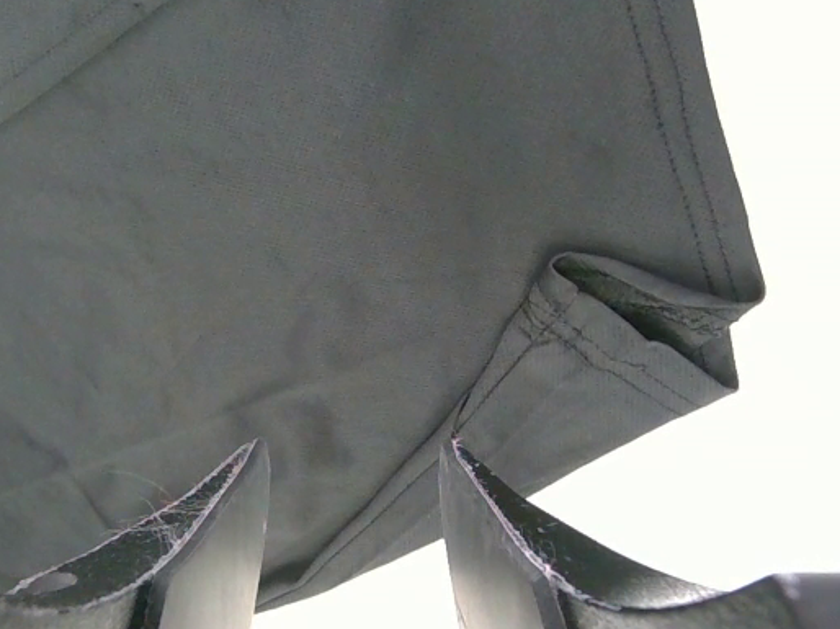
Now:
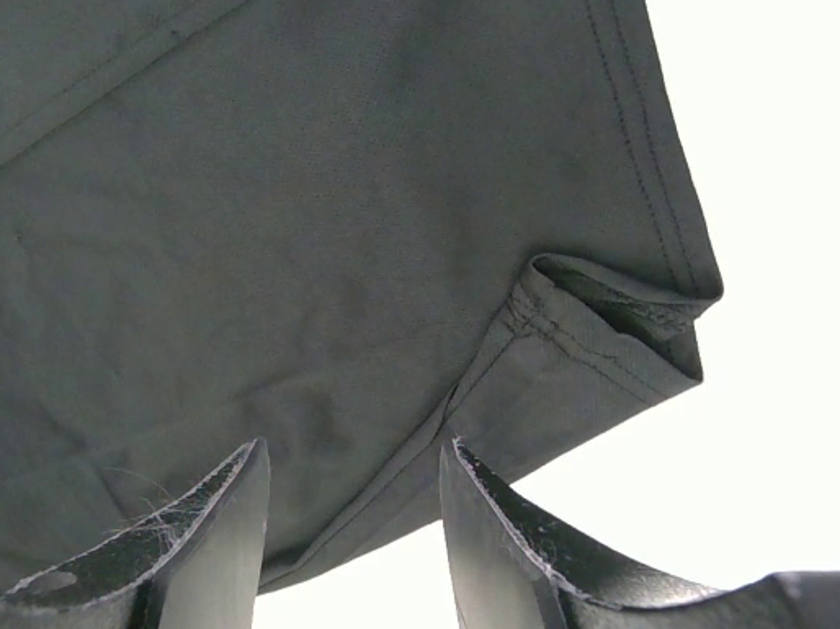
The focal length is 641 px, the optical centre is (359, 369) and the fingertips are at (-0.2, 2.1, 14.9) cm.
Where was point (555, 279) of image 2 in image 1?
[578, 281]
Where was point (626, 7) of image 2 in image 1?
out of view
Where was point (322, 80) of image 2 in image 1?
[310, 59]
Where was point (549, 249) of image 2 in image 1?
[571, 247]
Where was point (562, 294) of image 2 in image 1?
[586, 299]
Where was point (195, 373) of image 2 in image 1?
[181, 385]
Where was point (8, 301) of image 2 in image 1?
out of view
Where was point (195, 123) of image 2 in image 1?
[167, 110]
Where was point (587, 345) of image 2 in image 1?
[613, 353]
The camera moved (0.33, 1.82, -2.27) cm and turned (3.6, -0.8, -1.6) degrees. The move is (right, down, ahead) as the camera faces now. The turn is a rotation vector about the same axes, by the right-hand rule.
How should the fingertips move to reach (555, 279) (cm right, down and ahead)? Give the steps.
Same point in image 1: (578, 281)
Lens distortion: small
Without the rotation = (578, 281) rotated by (-3.6, 0.8, 1.6) degrees = (588, 328)
Parallax in y = 328 - 279 = 49 px
Pixels from centre = 328 - 369 = -41 px
Depth = (focal length * move down - pixels from centre * move ahead) / parallax = (641 * 1.82 - (-41) * (-2.27)) / 49 = (1166.62 - 93.07) / 49 = 1073.55 / 49 = 21.9 cm
Right of the camera = (x - centre x) * depth / focal length = (555 - 359) * 21.9 / 641 = 6.7 cm
Down from the camera = (y - centre y) * depth / focal length = (279 - 369) * 21.9 / 641 = -3.1 cm
Offset = (right, down, depth) - fingertips = (6.7, -3.1, 21.9) - (-0.2, 2.1, 14.9) = (6.9, -5.2, 7.0) cm
Between the fingers? no
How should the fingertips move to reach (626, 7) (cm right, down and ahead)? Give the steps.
Same point in image 1: out of view, so can't triangulate
Estimated depth ~ 19.6 cm
Right of the camera ~ 8.3 cm
Down from the camera ~ -11.2 cm
Offset = (right, down, depth) - fingertips = (8.3, -11.2, 19.6) - (-0.2, 2.1, 14.9) = (8.5, -13.3, 4.7) cm
Between the fingers? no
